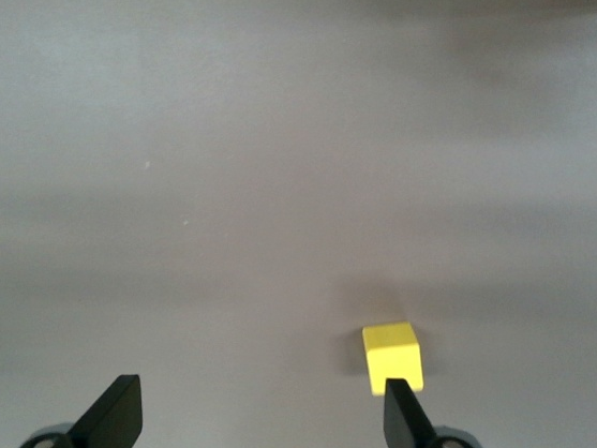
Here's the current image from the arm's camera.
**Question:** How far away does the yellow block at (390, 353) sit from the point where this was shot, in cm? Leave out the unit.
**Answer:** 38.7

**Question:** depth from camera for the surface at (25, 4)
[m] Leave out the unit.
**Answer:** 0.378

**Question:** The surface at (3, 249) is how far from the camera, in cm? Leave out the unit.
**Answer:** 43.7

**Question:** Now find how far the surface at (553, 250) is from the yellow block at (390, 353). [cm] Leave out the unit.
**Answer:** 18.8

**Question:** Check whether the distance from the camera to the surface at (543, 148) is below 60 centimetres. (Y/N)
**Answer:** Y

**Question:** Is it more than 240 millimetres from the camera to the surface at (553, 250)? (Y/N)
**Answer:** Y

